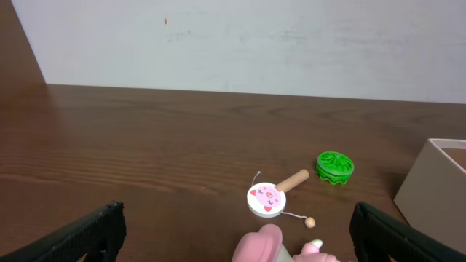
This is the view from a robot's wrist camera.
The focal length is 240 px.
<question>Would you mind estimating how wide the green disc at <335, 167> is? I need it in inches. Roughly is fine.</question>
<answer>2 in</answer>
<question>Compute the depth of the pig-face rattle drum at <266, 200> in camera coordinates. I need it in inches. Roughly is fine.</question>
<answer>12 in</answer>
